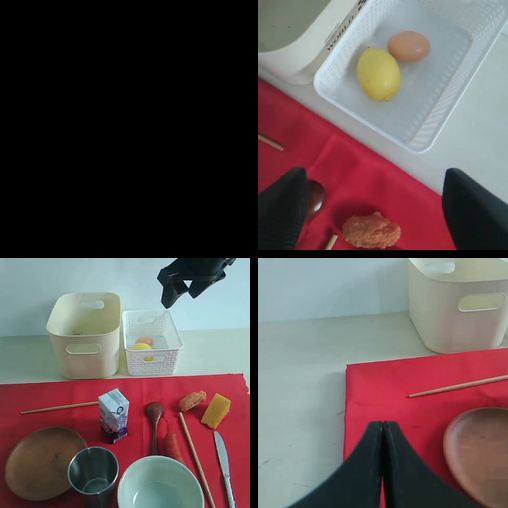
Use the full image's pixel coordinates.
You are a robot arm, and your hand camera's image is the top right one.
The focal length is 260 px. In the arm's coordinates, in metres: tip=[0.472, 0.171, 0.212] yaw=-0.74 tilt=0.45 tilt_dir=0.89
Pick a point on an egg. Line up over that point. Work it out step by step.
Egg: at (409, 46)
Going straight down, the gripper lands at: (377, 154)
Error right in the image ≈ 0.040 m
Error up in the image ≈ 0.142 m
Image right, in the arm's axes = (cos(yaw), sin(yaw)) = (cos(-0.74), sin(-0.74)) = (0.738, -0.674)
Image up, in the arm's axes = (-sin(yaw), cos(yaw)) = (0.674, 0.738)
Move = error right * image right + error up * image up = 0.040 * (0.738, -0.674) + 0.142 * (0.674, 0.738) = (0.125, 0.078) m
Target = tip + move = (0.472, 0.171) + (0.125, 0.078) = (0.597, 0.249) m
Length of the move = sqrt(0.125^2 + 0.078^2) = 0.147 m
Lined up before the move (within 0.02 m)? 0.147 >= 0.02, so no
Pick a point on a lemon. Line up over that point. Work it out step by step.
Lemon: at (379, 73)
Going straight down, the gripper lands at: (377, 154)
Error right in the image ≈ 0.001 m
Error up in the image ≈ 0.101 m
Image right, in the arm's axes = (cos(yaw), sin(yaw)) = (cos(-0.74), sin(-0.74)) = (0.738, -0.674)
Image up, in the arm's axes = (-sin(yaw), cos(yaw)) = (0.674, 0.738)
Move = error right * image right + error up * image up = 0.001 * (0.738, -0.674) + 0.101 * (0.674, 0.738) = (0.069, 0.074) m
Target = tip + move = (0.472, 0.171) + (0.069, 0.074) = (0.541, 0.245) m
Length of the move = sqrt(0.069^2 + 0.074^2) = 0.101 m
Lined up before the move (within 0.02 m)? 0.101 >= 0.02, so no
